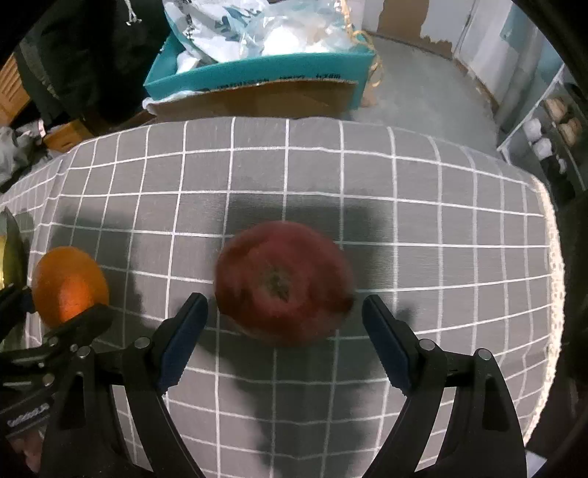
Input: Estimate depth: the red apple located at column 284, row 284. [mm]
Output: 89 mm or so.
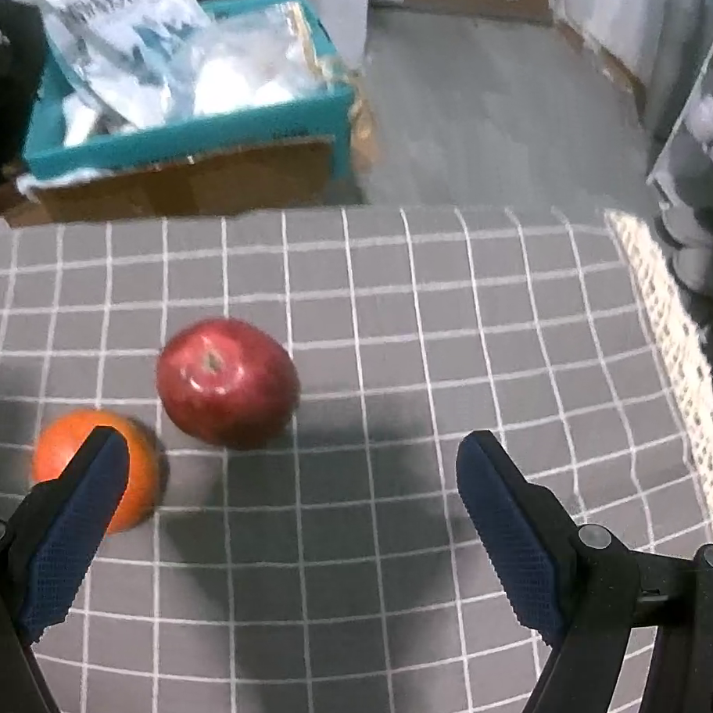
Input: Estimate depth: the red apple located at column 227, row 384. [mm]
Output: 224 mm or so.
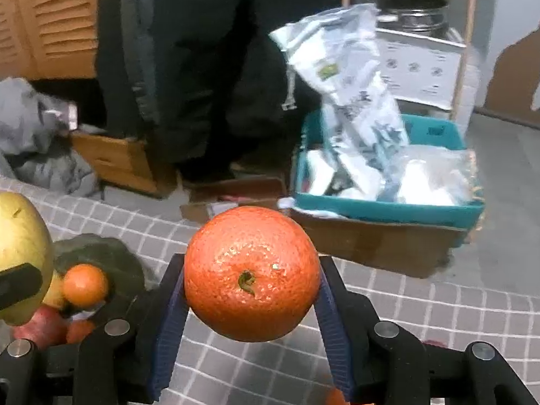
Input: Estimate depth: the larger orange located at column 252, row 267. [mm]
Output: 89 mm or so.
